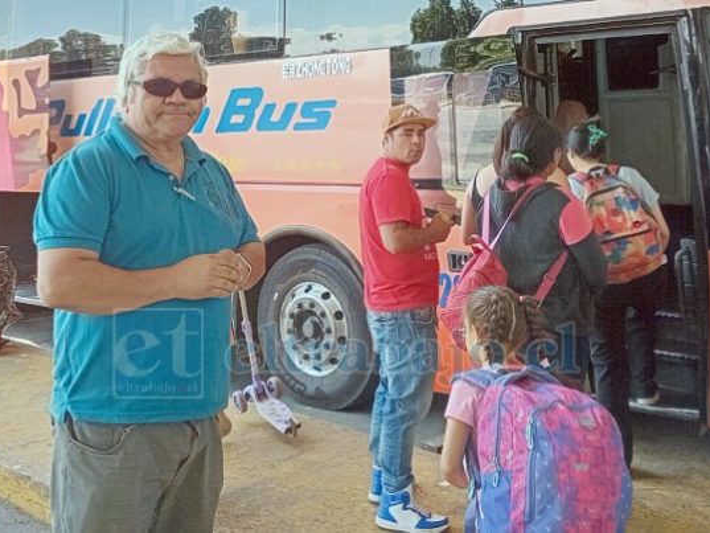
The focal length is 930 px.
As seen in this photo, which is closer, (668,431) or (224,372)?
(224,372)

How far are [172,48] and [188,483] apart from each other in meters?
1.14

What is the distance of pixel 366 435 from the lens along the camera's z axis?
198 inches

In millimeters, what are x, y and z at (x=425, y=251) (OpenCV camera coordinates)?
(290, -60, 3844)

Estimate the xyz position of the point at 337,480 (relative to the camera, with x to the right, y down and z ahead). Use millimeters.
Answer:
(-80, 1000, 4333)

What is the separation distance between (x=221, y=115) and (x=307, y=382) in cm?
185

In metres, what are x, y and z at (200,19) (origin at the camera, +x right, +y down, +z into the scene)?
(-1.05, -1.68, 6.31)

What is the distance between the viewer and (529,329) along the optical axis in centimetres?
261

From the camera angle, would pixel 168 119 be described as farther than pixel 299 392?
No

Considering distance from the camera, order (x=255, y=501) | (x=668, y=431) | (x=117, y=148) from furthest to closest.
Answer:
1. (x=668, y=431)
2. (x=255, y=501)
3. (x=117, y=148)

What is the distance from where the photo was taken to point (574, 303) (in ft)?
11.2

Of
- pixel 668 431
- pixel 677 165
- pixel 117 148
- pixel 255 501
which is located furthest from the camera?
pixel 677 165

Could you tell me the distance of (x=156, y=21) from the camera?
6.67 meters

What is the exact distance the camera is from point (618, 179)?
4.18 m

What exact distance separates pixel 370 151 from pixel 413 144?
1626 millimetres

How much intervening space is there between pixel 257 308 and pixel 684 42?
320 centimetres

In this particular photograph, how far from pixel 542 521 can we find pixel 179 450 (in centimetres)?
93

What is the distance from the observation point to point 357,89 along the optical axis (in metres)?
5.34

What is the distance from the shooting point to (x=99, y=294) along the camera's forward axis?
2.18 m

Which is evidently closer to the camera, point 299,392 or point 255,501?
point 255,501

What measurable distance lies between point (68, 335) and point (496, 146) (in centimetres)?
182

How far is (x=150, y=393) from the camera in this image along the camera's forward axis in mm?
2334

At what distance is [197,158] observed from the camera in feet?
8.24
